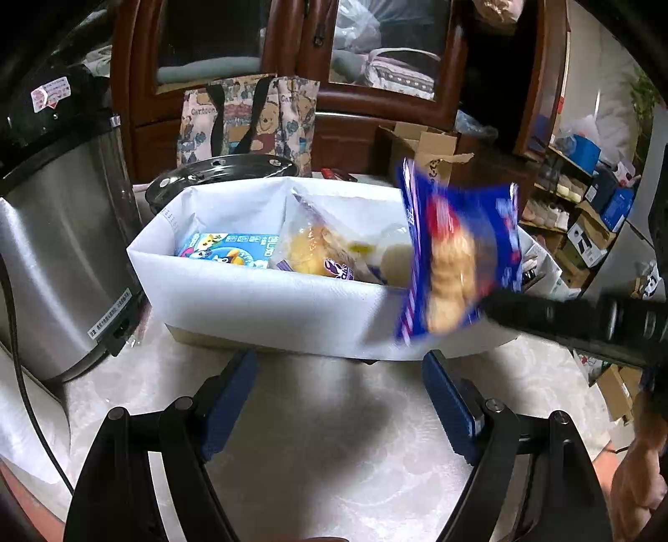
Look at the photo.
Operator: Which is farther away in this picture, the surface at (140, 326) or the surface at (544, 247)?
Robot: It's the surface at (544, 247).
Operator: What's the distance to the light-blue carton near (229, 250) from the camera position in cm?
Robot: I'd say 20.1 cm.
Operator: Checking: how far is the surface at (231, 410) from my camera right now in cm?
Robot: Roughly 8.0 cm from the viewpoint.
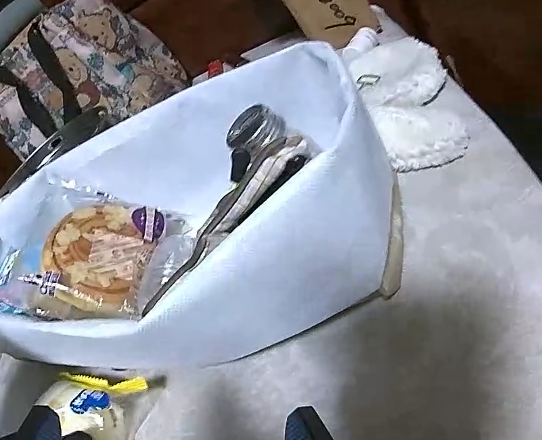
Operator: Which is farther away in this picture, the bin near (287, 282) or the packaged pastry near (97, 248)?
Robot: It's the packaged pastry.
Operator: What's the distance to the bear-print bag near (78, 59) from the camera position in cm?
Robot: I'd say 46.0 cm.
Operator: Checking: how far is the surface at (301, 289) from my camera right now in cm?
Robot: Roughly 17.4 cm from the viewpoint.
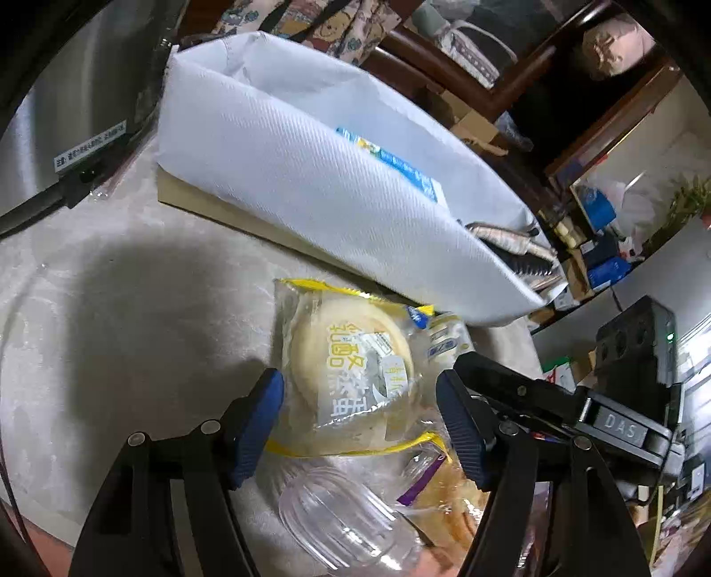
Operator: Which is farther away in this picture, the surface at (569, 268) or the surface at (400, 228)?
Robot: It's the surface at (569, 268).
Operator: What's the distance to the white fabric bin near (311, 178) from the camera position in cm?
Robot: I'd say 10.5 cm.
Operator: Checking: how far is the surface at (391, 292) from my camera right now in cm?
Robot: Roughly 18.8 cm from the viewpoint.
